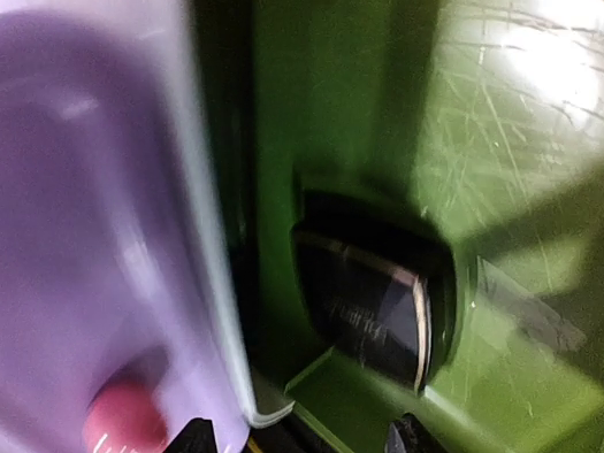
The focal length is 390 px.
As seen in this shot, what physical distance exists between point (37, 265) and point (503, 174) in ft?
0.371

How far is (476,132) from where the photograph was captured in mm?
99

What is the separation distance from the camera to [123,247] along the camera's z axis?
0.073 metres

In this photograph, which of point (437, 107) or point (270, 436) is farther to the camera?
point (270, 436)

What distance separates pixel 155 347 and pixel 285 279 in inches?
4.72

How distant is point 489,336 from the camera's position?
125 millimetres

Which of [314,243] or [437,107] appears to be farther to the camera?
[314,243]

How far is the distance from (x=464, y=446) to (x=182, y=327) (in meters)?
0.137

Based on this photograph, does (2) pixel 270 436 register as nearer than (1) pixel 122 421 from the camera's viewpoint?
No

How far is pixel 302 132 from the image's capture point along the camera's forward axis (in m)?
0.152

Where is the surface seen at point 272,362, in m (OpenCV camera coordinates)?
(-0.015, 0.068, 0.188)

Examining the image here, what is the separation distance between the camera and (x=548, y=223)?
9.3 centimetres

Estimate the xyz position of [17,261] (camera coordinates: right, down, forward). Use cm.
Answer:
(-5.1, 0.6, 5.8)

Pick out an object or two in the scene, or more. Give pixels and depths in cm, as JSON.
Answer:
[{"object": "green drawer", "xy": [502, 110], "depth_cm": 9.0}]

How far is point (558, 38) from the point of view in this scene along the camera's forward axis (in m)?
0.070

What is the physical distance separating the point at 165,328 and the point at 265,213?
11.1 cm

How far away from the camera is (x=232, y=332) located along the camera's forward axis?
0.351 ft

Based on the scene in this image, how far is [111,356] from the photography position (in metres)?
0.083
